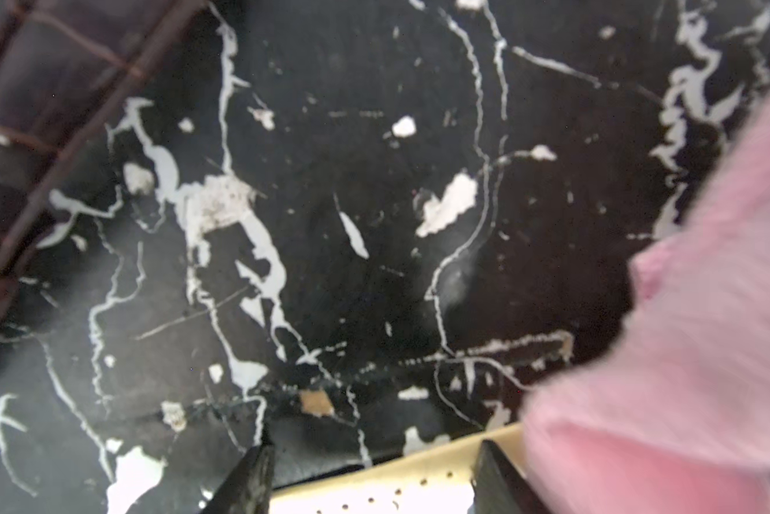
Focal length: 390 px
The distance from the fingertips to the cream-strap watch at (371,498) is 0.8cm.
